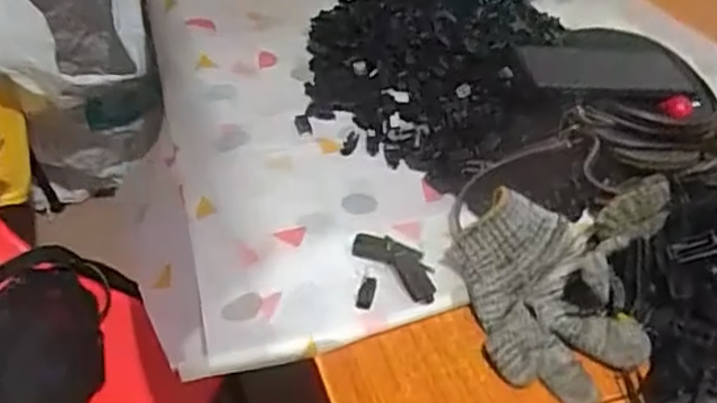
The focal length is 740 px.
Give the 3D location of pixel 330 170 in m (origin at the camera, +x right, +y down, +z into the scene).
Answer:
(-0.025, -0.028, 0.679)

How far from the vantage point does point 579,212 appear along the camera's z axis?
65.5cm

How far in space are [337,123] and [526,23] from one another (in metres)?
0.288

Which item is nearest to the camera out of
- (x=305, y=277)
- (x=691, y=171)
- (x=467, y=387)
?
(x=467, y=387)

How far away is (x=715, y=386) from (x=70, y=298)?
57.2 cm

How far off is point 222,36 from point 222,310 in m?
0.414

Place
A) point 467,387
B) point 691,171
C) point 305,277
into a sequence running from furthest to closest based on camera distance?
point 691,171
point 305,277
point 467,387

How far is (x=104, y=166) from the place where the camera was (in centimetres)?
135.8

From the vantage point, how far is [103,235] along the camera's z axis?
1475mm

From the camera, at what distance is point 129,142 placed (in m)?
1.293

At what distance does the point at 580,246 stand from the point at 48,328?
48.9cm

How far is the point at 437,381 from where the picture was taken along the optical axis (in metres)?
0.505

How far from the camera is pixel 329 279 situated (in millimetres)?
560

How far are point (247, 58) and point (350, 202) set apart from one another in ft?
0.887

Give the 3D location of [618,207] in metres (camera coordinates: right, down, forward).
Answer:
(0.209, 0.005, 0.589)

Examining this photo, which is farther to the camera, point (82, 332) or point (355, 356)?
point (82, 332)

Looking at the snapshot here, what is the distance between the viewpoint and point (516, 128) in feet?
2.284

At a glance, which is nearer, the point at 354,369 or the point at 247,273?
the point at 354,369

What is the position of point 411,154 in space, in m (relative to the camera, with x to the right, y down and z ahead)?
(0.049, -0.044, 0.692)

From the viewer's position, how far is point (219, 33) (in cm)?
87.3

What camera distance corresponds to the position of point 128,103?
1188 millimetres

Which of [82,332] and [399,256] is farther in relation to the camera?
[82,332]

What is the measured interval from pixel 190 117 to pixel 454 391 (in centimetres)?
39.2
